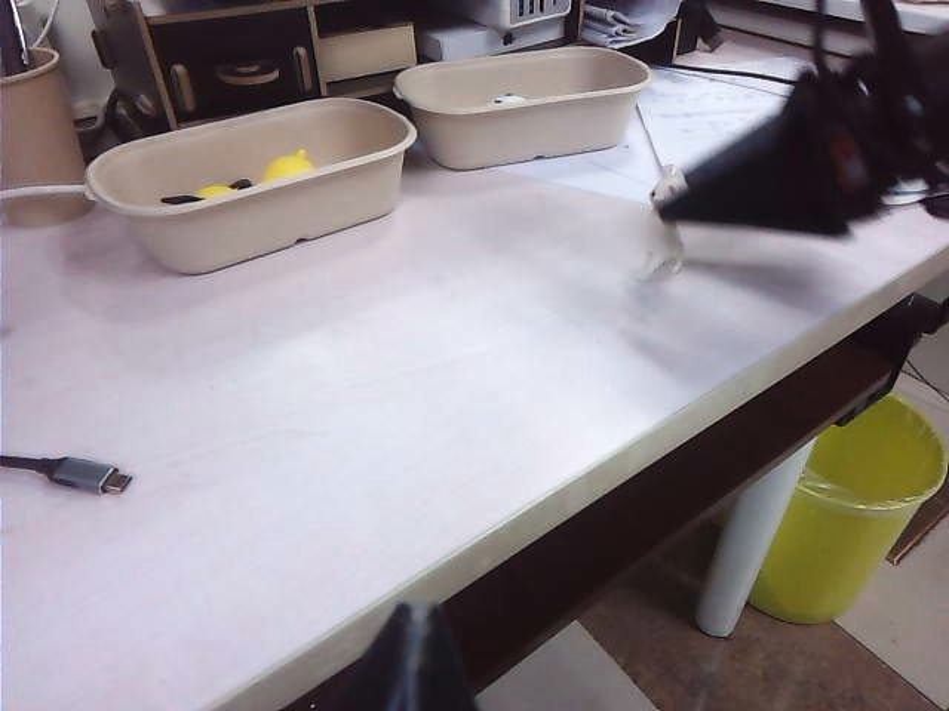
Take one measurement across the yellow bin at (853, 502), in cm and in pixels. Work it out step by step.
Actual size ≈ 35.8 cm
Edge pixels: (766, 613), (916, 411)
Size in pixels = sqrt((916 - 766)^2 + (613 - 411)^2) = 252 px
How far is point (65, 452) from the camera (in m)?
0.280
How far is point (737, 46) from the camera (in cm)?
71.7
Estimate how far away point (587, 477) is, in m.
0.269
